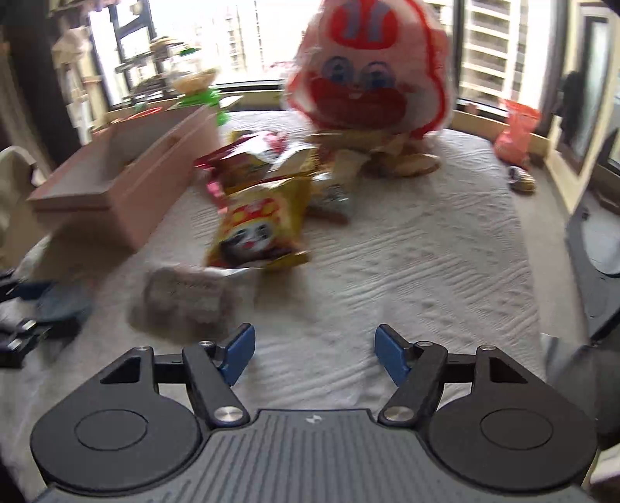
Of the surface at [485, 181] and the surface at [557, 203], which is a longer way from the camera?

My answer is the surface at [557, 203].

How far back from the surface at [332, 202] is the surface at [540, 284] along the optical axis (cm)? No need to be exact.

56cm more distance.

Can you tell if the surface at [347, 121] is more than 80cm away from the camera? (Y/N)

N

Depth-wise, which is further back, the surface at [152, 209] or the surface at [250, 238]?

I'd go with the surface at [152, 209].

